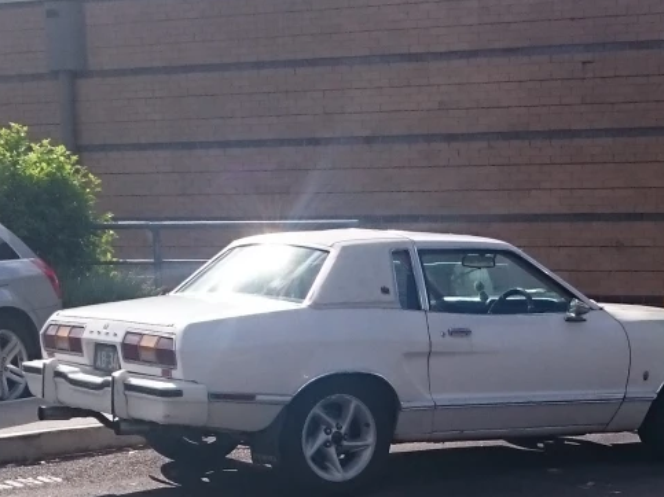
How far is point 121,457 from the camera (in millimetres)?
8901

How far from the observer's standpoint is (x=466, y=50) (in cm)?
1549

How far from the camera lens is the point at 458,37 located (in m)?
15.5

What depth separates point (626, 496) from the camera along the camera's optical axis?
7.47m

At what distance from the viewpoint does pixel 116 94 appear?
1786cm

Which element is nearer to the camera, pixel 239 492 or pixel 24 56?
pixel 239 492

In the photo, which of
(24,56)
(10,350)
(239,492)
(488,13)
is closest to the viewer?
(239,492)

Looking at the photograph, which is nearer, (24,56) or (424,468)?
(424,468)

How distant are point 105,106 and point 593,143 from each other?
6.60 m

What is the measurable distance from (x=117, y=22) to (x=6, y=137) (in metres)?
4.57

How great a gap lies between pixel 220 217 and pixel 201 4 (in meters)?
2.65

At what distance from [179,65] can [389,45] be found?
2.94m

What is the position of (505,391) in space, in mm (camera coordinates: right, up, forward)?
(1016, -845, 7946)

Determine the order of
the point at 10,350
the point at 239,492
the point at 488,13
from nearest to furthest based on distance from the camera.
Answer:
the point at 239,492 → the point at 10,350 → the point at 488,13

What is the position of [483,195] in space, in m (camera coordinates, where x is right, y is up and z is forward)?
(1.73, 0.61, 15.54)

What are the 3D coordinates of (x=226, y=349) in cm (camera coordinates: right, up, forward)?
(-54, -52, 707)

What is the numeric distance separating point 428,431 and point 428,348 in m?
0.49

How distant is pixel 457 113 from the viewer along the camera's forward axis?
15.6 metres

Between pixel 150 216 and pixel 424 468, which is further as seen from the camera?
pixel 150 216

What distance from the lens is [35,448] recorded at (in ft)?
29.1

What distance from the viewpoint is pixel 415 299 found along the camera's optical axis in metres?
7.84

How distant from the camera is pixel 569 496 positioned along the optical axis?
24.6 feet

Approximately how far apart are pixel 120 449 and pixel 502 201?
732 centimetres
